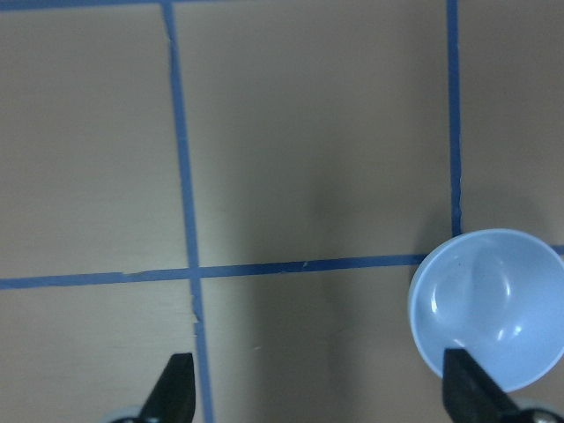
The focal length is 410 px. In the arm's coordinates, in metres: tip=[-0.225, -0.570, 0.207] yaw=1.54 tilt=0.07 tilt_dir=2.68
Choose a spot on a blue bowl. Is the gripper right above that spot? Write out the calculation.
Blue bowl: at (490, 307)
Spot straight below the gripper: (292, 265)
Error right in the picture: about 0.180 m
Error up in the picture: about -0.042 m
Picture right, in the arm's axes = (cos(yaw), sin(yaw)) = (cos(1.54), sin(1.54)) = (0.031, 1.000)
Picture up, in the arm's axes = (-sin(yaw), cos(yaw)) = (-1.000, 0.031)
Move = error right * picture right + error up * picture up = 0.180 * (0.031, 1.000) + (-0.042) * (-1.000, 0.031) = (0.048, 0.179) m
New position = tip + move = (-0.225, -0.570) + (0.048, 0.179) = (-0.177, -0.391) m
Length of the move = sqrt(0.048^2 + 0.179^2) = 0.185 m
Lined up (within 0.02 m)? 0.185 >= 0.02, so no
